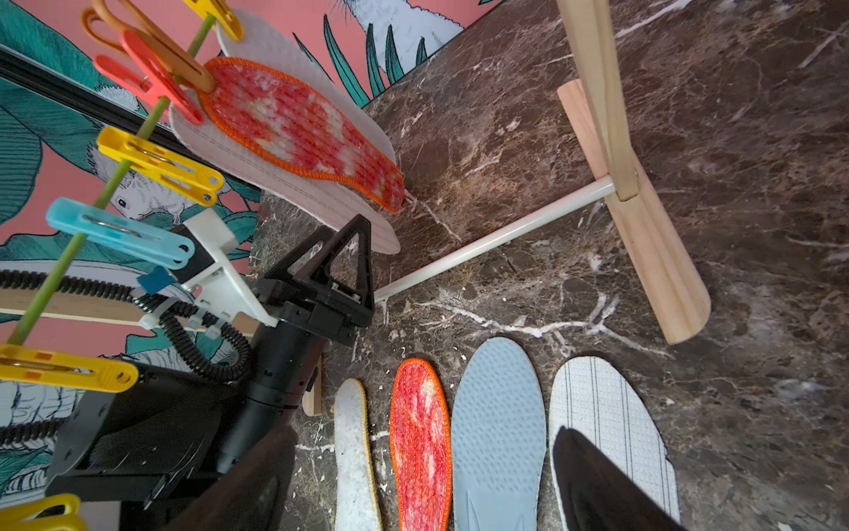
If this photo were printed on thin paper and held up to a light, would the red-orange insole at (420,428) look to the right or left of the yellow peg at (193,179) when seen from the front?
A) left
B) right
B
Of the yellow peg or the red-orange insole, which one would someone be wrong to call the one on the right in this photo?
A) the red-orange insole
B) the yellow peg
B
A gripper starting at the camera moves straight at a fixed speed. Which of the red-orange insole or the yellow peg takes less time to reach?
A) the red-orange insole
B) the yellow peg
B
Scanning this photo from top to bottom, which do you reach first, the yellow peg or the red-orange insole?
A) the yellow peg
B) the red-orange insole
A
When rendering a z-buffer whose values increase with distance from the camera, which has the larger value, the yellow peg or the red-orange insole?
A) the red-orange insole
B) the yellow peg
A
